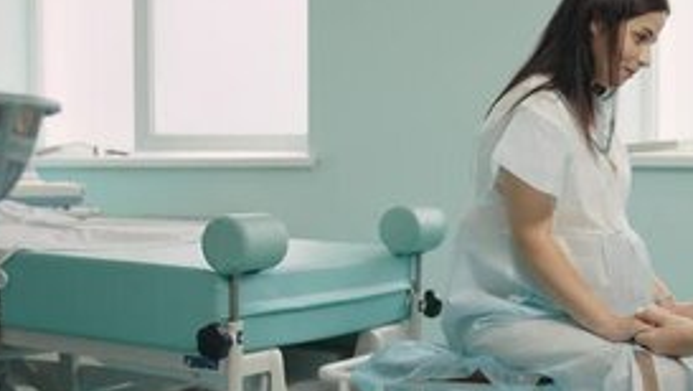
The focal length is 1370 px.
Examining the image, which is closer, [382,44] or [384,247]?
[384,247]

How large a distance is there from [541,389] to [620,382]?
17 cm

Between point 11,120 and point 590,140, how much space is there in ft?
4.17

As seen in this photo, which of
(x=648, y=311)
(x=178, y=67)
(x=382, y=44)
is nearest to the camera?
(x=648, y=311)

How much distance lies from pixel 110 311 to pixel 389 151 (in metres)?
1.75

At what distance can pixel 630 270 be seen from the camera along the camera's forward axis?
228 cm

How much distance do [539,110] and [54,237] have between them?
1.17 metres

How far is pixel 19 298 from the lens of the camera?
2.67m

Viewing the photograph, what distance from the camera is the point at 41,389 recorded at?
114 inches

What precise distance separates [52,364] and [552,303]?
1164 mm

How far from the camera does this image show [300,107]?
466 cm

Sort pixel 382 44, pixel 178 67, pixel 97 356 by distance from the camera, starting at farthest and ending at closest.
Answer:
pixel 178 67 → pixel 382 44 → pixel 97 356

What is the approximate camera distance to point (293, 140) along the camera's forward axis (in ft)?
15.2

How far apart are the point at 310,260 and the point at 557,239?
22.7 inches

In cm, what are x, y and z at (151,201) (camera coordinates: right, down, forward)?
(-65, 2, 472)

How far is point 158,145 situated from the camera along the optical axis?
4.93 meters

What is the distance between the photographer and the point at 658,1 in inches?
87.4

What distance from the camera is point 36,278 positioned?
8.69 feet

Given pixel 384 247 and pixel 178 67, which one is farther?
pixel 178 67

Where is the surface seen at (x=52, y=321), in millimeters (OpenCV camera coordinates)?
(-545, 236, 2632)

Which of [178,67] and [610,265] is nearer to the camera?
[610,265]

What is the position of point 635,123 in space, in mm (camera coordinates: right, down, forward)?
(838, -212, 3921)

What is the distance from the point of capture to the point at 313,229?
4.31 m
